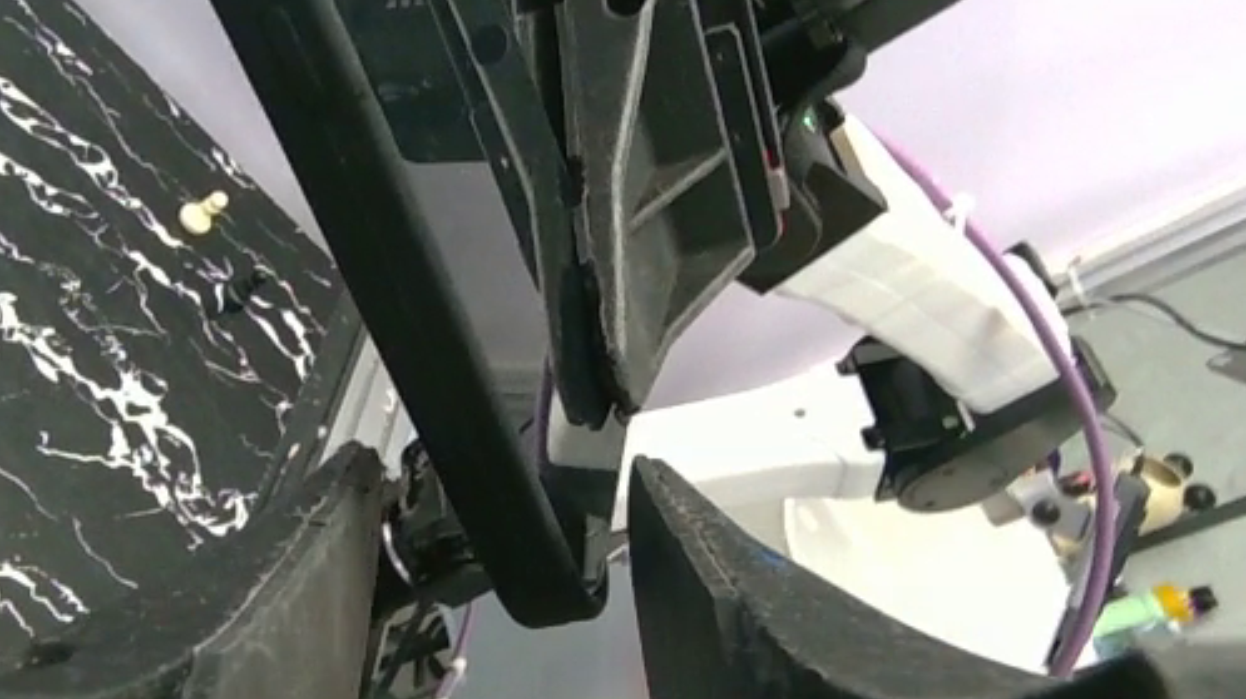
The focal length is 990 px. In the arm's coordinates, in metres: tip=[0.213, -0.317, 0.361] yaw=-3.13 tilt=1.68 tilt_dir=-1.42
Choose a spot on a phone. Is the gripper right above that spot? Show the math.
Phone: at (307, 96)
Spot straight below the gripper: (500, 473)
Error right in the image ≈ -0.062 m
Error up in the image ≈ -0.008 m, after correcting for the viewing angle (in raw pixels, the point is above the landing spot)
Image right, in the arm's axes = (cos(yaw), sin(yaw)) = (cos(-3.13), sin(-3.13)) = (-1.000, -0.012)
Image up, in the arm's axes = (-sin(yaw), cos(yaw)) = (0.012, -1.000)
Move = error right * image right + error up * image up = -0.062 * (-1.000, -0.012) + (-0.008) * (0.012, -1.000) = (0.062, 0.009) m
Goal = tip + move = (0.213, -0.317) + (0.062, 0.009) = (0.275, -0.308) m
Distance to move = sqrt(0.062^2 + 0.009^2) = 0.063 m
Lined up (within 0.02 m)? 0.063 >= 0.02, so no
